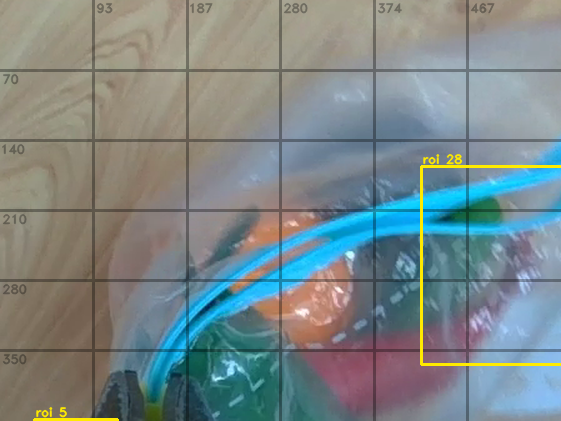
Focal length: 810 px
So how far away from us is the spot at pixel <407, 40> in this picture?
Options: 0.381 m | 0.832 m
0.381 m
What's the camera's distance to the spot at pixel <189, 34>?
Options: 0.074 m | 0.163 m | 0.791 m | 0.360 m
0.360 m
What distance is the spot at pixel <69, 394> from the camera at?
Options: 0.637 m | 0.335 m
0.335 m
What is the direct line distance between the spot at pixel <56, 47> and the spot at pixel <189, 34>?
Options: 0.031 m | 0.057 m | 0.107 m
0.057 m
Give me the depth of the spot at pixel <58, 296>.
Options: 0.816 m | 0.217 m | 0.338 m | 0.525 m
0.338 m
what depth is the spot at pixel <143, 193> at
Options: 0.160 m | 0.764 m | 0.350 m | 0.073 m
0.350 m
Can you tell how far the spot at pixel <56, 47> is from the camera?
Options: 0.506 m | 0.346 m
0.346 m
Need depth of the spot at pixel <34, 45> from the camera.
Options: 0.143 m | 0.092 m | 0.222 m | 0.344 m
0.344 m
